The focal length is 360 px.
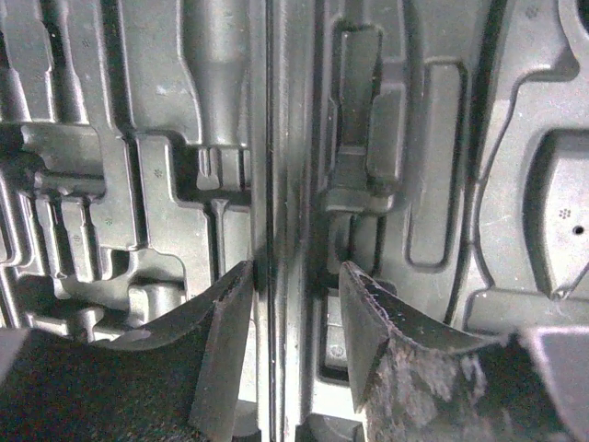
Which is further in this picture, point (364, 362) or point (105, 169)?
point (105, 169)

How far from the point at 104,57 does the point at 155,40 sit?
0.021m

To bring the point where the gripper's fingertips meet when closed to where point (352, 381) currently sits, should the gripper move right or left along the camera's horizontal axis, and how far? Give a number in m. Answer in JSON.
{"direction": "right", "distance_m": 0.020}

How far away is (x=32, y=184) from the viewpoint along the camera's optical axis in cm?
17.0

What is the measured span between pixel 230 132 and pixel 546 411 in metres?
0.137

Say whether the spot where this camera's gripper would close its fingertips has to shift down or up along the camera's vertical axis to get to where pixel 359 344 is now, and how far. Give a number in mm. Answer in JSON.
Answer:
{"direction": "down", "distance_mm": 17}

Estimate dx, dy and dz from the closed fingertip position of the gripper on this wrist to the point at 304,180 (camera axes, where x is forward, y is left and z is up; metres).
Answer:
(-0.021, -0.003, 0.034)

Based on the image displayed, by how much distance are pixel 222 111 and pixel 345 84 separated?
0.051m

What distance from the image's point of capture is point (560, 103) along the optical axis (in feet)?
0.393

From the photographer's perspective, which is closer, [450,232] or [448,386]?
[448,386]

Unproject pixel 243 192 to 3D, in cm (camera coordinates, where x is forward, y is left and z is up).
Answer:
(15.4, 2.3, 1.4)

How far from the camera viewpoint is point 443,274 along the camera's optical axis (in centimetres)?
14.8

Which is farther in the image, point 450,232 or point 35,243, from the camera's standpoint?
point 35,243

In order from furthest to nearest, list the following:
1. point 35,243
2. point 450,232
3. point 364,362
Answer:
point 35,243 > point 450,232 > point 364,362

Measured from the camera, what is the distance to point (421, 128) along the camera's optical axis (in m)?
0.131

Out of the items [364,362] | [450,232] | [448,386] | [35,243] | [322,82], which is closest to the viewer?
[448,386]

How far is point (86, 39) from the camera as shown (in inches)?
5.47

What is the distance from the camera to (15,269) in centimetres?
18.2

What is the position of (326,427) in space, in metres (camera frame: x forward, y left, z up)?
(0.186, -0.015, -0.105)

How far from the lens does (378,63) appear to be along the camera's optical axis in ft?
0.395

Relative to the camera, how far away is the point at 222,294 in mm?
104

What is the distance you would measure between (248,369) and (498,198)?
0.417ft

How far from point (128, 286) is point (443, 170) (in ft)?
0.515

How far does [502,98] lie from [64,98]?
0.171m

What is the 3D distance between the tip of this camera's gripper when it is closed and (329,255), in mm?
16

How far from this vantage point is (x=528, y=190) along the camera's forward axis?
12.9 cm

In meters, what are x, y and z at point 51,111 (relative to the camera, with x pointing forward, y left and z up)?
(0.152, 0.105, 0.048)
